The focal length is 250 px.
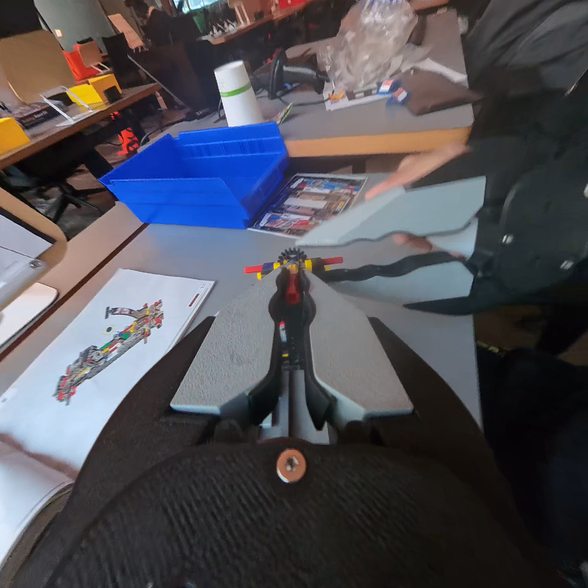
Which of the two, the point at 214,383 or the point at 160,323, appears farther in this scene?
the point at 160,323

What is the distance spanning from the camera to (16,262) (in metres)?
0.348

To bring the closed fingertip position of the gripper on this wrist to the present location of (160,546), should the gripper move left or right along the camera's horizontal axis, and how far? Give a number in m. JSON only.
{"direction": "left", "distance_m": 0.021}

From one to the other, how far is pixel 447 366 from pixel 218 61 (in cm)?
108.3

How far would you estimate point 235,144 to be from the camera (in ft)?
1.724

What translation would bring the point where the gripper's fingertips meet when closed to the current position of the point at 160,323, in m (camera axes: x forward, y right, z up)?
(0.182, -0.180, -0.055)

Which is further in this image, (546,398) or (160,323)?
(160,323)

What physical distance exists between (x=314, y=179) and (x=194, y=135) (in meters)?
0.286

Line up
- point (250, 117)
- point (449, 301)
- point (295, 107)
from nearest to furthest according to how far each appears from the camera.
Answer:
point (449, 301) → point (250, 117) → point (295, 107)

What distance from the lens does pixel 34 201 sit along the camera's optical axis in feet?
6.818

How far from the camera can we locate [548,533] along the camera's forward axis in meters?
0.170

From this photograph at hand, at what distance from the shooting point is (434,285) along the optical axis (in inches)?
5.85

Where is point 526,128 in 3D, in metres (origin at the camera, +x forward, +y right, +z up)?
(0.652, 0.615, 0.438)

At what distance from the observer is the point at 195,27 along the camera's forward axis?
9.246ft

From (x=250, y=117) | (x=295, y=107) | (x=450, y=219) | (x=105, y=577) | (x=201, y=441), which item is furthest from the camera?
(x=295, y=107)

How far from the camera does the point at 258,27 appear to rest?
8.687 ft

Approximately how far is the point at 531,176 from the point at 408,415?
0.454 ft

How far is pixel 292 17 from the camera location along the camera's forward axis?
12.032 ft

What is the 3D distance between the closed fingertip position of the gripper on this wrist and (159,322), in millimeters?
266

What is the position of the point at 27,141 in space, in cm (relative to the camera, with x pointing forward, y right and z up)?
(125.3, -135.4, 77.7)

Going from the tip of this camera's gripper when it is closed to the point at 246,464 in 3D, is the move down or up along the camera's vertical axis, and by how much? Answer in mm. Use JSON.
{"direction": "down", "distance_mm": 49}

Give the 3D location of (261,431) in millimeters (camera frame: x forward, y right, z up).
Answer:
(230, -30, -128)

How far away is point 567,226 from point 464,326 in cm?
14.7

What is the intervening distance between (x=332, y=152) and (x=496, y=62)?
731 millimetres

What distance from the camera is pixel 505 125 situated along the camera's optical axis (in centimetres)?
67.6

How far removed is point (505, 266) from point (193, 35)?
13.716ft

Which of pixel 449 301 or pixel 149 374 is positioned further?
pixel 449 301
